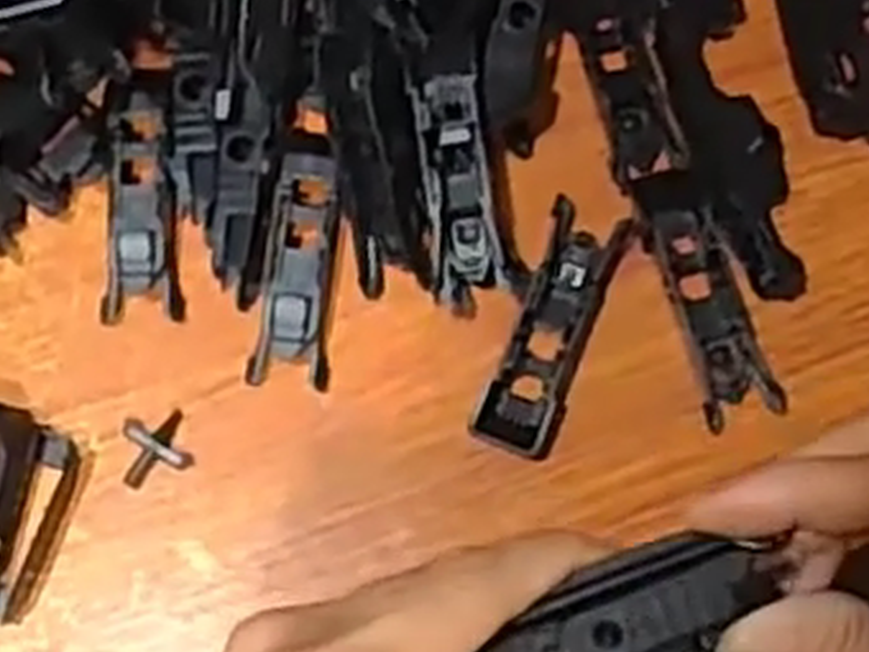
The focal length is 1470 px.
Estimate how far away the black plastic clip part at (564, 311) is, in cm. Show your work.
Edges: (627, 217), (531, 459)
Actual span ≈ 6.7 cm
Apparent span = √((627 - 531)² + (459 - 217)²) = 260 px
Depth = focal length × actual span / apparent span = 1470 × 6.7 / 260 = 37.9 cm
